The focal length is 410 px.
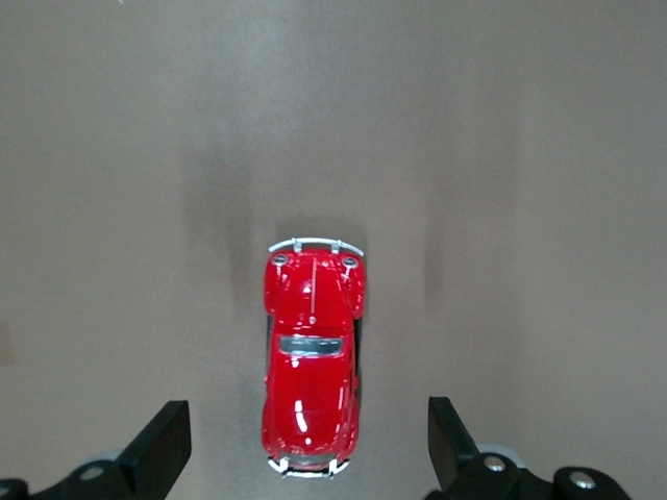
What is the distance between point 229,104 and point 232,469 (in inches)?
7.00

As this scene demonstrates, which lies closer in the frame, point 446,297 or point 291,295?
point 291,295

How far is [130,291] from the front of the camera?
0.191m

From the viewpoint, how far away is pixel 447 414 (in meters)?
0.134

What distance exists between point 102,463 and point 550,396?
19.7 centimetres

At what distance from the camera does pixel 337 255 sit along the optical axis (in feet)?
0.583

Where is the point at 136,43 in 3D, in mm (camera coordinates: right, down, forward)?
(-89, -94, 178)

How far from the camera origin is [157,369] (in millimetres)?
196

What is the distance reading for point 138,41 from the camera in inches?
7.02

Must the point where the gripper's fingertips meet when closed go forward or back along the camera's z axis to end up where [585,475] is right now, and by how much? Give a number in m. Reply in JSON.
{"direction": "back", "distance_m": 0.069}

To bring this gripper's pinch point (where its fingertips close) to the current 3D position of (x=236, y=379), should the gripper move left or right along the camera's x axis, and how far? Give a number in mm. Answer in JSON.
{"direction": "left", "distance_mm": 39}

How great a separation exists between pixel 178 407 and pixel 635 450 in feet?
0.739

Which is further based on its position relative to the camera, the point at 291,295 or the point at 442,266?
the point at 442,266

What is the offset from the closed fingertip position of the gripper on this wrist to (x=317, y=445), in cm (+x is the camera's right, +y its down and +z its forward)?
(0.2, 1.8, 0.4)

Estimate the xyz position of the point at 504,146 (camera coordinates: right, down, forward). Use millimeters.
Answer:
(79, -51, 188)

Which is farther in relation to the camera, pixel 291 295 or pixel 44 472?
pixel 44 472

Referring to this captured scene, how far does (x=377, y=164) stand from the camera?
0.187 m

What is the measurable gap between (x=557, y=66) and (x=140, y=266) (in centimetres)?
21.5

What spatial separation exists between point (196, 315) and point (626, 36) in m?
0.238

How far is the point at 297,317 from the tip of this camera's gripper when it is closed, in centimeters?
3.7

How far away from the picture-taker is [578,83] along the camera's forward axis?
18.5 centimetres

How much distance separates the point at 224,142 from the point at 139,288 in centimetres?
8.0

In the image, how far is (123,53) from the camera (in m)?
0.179

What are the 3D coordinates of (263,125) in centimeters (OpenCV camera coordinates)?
(-3.4, -5.9, 18.4)

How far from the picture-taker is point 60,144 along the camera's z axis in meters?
0.182
